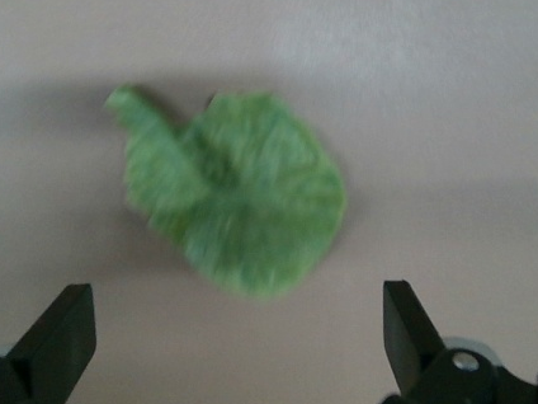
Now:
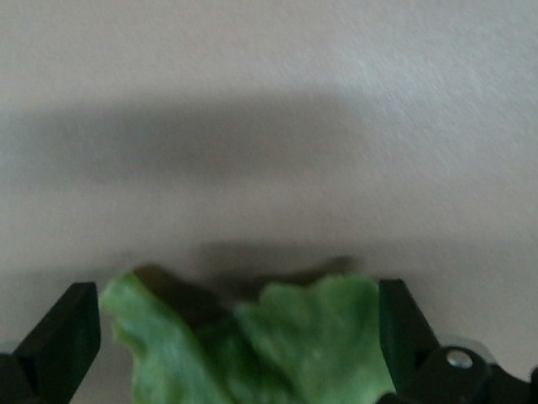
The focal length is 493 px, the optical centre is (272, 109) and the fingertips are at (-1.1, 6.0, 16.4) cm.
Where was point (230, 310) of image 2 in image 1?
[192, 116]
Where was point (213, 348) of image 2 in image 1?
[180, 135]
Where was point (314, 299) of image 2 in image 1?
[243, 99]
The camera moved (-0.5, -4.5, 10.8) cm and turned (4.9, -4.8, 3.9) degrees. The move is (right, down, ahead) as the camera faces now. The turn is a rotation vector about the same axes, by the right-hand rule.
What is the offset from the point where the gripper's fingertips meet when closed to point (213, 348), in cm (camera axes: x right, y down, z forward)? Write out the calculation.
Match in image 1: (180, 135)
Lens distortion: small
With the camera's turn undone = (180, 135) rotated by (-4.9, 4.8, -3.9) degrees = (225, 182)
Shift in y = 182 − 348 = -166 px
Pixels from centre = 182 − 109 = 73 px
Depth = (focal length × move down − pixels from centre × move ahead) / shift = (493 × (-4.5) − 73 × 10.8) / (-166) = (-2218.5 − 788.4) / (-166) = -3006.9 / (-166) = 18.1 cm
Right of the camera = (x − centre x) × depth / focal length = (213 − 272) × 18.1 / 493 = -2.2 cm
Down from the camera = (y − centre y) × depth / focal length = (348 − 109) × 18.1 / 493 = 8.8 cm
From the fingertips = (right, down, depth) − fingertips = (-2.2, 8.8, 18.1) − (-1.1, 6.0, 16.4) = (-1.1, 2.8, 1.7) cm
Is that point where the fingertips would close? no
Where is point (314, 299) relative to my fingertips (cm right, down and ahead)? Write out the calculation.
Match in image 1: (243, 99)
Lens distortion: small
With the camera's turn undone = (243, 99) rotated by (-4.9, 4.8, -3.9) degrees = (285, 142)
Shift in y = 142 − 299 = -157 px
Pixels from centre = 142 − 109 = 33 px
Depth = (focal length × move down − pixels from centre × move ahead) / shift = (493 × (-4.5) − 33 × 10.8) / (-157) = (-2218.5 − 356.4) / (-157) = -2574.9 / (-157) = 16.4 cm
Right of the camera = (x − centre x) × depth / focal length = (314 − 272) × 16.4 / 493 = 1.4 cm
Down from the camera = (y − centre y) × depth / focal length = (299 − 109) × 16.4 / 493 = 6.3 cm
From the fingertips = (right, down, depth) − fingertips = (1.4, 6.3, 16.4) − (-1.1, 6.0, 16.4) = (2.5, 0.3, 0.0) cm
Is that point where the fingertips would close? maybe
